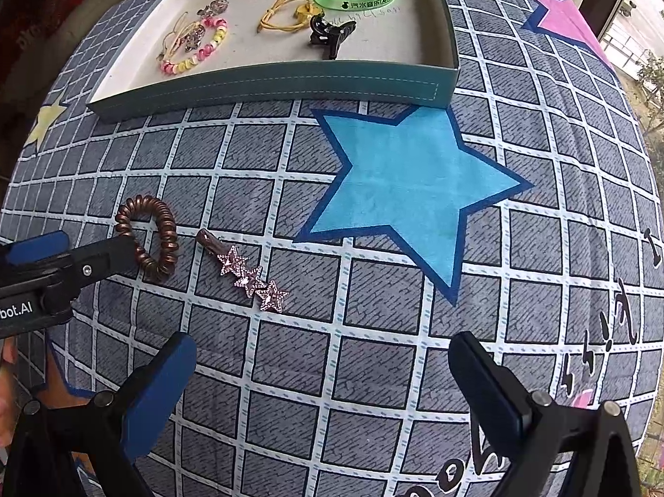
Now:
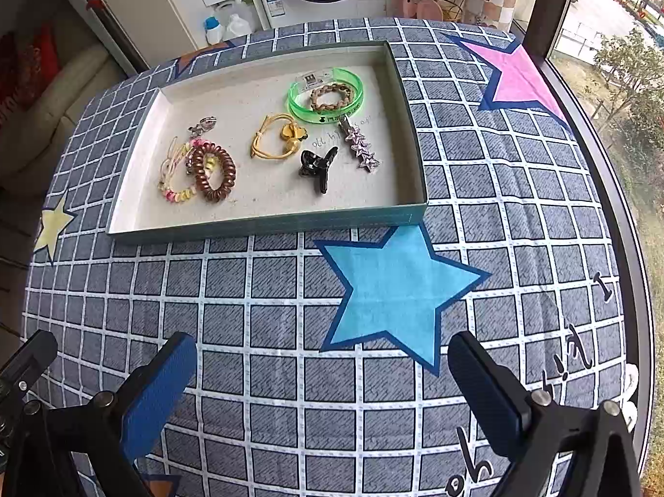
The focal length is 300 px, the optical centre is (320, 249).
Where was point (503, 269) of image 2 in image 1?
[548, 184]
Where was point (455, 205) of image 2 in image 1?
[492, 100]
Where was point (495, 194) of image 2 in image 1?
[538, 102]
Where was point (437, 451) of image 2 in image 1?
[436, 418]
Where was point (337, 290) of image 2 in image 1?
[330, 165]
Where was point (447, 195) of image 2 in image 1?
[482, 89]
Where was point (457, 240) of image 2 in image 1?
[492, 135]
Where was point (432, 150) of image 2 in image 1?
[467, 46]
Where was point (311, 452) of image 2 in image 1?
[259, 388]
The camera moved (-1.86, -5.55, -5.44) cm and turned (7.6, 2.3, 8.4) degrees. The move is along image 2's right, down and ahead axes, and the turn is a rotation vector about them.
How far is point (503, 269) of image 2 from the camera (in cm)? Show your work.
In image 1: (548, 184)
Lens distortion: too large to triangulate
Estimated depth ≈ 20.5 cm
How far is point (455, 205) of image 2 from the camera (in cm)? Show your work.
In image 1: (492, 100)
Lens distortion: too large to triangulate
Estimated depth ≈ 22.9 cm
